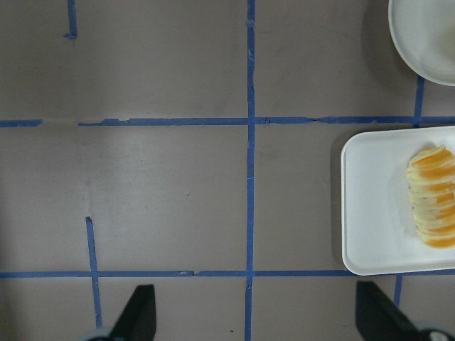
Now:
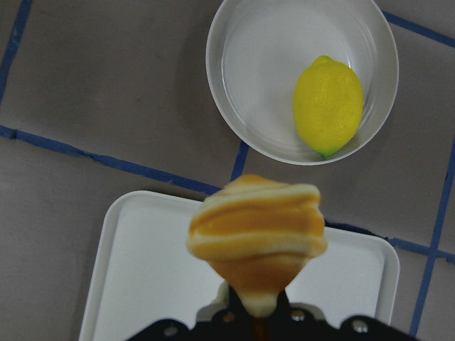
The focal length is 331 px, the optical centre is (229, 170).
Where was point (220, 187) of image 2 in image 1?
[409, 115]
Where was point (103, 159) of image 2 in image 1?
[326, 119]
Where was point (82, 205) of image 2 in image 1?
[321, 153]
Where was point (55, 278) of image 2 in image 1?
[315, 201]
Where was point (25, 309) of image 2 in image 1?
[303, 222]
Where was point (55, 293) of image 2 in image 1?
[318, 209]
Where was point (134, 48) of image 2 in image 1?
[329, 36]
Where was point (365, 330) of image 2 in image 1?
on the gripper
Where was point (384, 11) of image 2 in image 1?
out of view
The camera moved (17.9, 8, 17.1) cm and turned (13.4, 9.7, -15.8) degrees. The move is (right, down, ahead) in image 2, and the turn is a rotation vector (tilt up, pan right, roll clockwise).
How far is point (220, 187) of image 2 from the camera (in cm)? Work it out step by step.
In image 1: (409, 115)
Lens distortion: small
Without the rotation = (409, 115) rotated by (-13.4, -9.7, 15.8) degrees = (340, 234)
Parallax in x = 340 - 220 = 120 px
Pixels from centre = 340 - 229 = 111 px
Depth = (focal length * move right - pixels from centre * move ahead) / parallax = (331 * 17.9 - 111 * 17.1) / 120 = (5924.9 - 1898.1) / 120 = 4026.8 / 120 = 33.6 cm
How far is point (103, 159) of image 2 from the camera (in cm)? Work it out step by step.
In image 1: (326, 119)
Lens distortion: small
Without the rotation = (326, 119) rotated by (-13.4, -9.7, 15.8) degrees = (267, 216)
Parallax in x = 267 - 103 = 164 px
Pixels from centre = 267 - 229 = 38 px
Depth = (focal length * move right - pixels from centre * move ahead) / parallax = (331 * 17.9 - 38 * 17.1) / 164 = (5924.9 - 649.8) / 164 = 5275.1 / 164 = 32.2 cm
